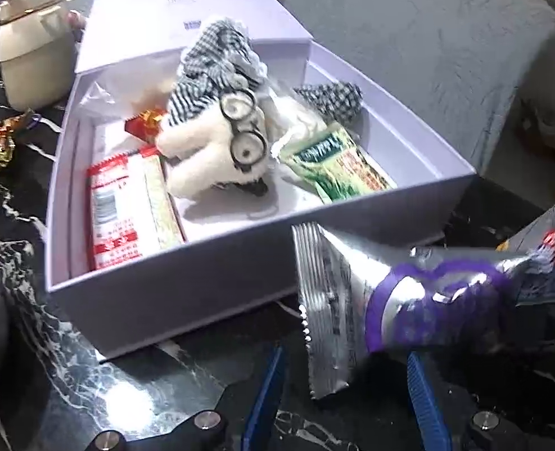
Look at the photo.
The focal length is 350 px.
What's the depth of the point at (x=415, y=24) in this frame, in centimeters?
43.8 cm, roughly.
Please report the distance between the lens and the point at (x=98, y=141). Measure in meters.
Looks like 0.259 m.
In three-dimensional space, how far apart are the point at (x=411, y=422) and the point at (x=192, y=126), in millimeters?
Roughly 188 mm in a straight line.
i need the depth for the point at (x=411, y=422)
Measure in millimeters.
The depth is 132 mm.
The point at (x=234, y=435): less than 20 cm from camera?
Yes.
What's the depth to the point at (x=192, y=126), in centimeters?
The camera is 18.2 cm from the point at (x=192, y=126).
